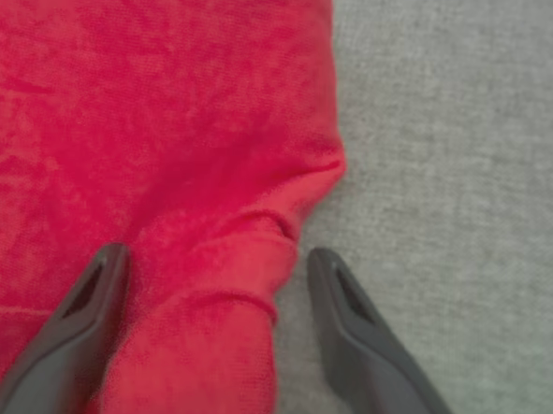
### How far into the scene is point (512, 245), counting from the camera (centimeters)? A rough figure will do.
10 centimeters

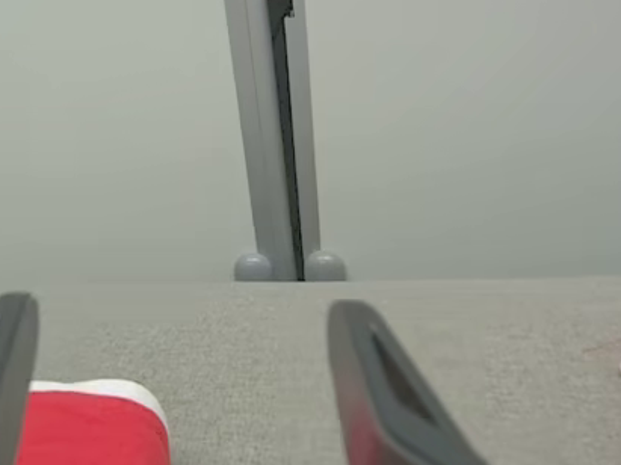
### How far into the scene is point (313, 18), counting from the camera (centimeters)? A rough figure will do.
66 centimeters

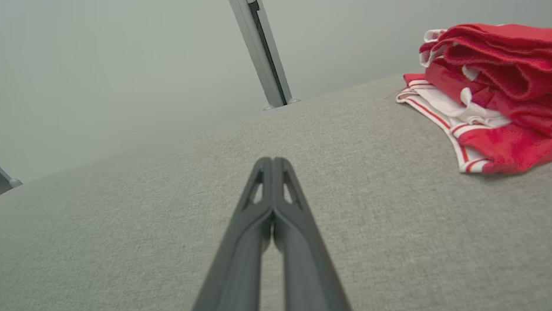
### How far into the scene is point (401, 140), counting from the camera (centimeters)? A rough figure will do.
28 centimeters

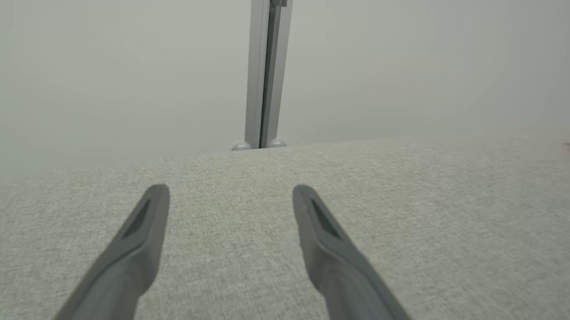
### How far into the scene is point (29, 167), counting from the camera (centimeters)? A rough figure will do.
48 centimeters

